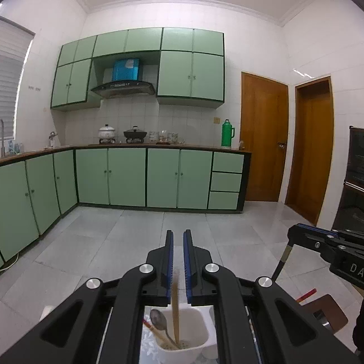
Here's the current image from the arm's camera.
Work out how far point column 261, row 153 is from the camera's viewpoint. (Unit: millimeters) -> 2451
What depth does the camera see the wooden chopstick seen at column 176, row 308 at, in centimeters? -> 9.6
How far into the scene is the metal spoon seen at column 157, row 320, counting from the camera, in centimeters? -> 17.2
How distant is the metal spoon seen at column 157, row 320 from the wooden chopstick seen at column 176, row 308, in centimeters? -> 12.6
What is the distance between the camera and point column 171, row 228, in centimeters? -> 164.9
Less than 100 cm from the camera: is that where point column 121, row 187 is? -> no
